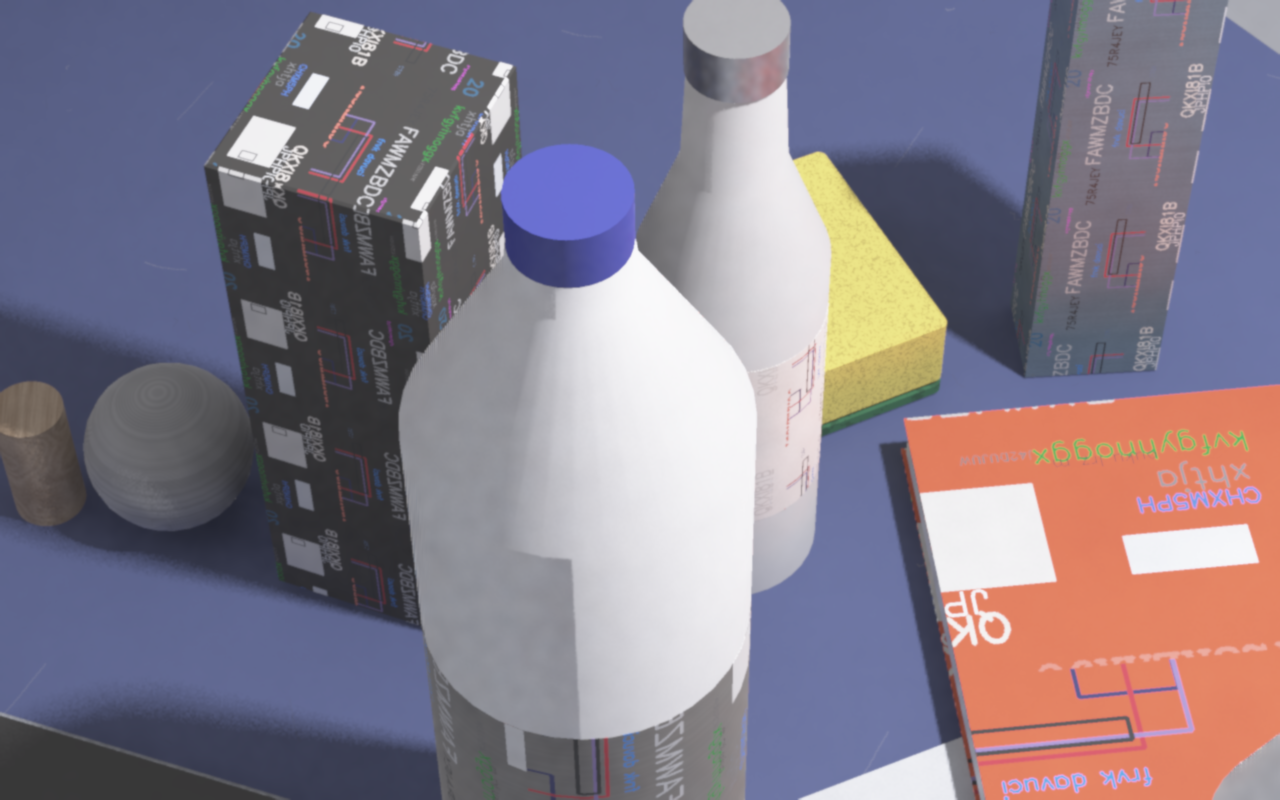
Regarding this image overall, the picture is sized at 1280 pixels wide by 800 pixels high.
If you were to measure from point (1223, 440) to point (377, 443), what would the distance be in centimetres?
29.4

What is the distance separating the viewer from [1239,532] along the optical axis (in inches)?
37.22

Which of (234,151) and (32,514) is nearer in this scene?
(234,151)

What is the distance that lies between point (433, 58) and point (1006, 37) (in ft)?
1.183

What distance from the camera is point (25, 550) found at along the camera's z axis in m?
0.970

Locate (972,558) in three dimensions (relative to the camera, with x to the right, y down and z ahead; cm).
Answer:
(10.9, 5.2, 94.0)

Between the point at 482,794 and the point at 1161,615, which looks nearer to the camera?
the point at 482,794

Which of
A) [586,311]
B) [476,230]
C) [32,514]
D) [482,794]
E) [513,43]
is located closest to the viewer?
[586,311]

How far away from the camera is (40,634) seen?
0.948 meters

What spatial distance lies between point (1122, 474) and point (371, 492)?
25.5cm

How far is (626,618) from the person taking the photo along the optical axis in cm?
69.5

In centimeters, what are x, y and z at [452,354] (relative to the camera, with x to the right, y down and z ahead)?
(-4.5, -1.1, 67.8)

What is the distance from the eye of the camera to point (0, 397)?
951 millimetres

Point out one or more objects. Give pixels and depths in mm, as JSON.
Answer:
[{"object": "ball", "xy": [168, 446], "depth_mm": 934}, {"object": "bottle", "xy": [582, 513], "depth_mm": 669}]

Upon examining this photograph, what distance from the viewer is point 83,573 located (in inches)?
37.95

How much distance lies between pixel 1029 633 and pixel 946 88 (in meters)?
0.274

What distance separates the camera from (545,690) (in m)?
0.717

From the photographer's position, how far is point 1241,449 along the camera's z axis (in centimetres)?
96.8
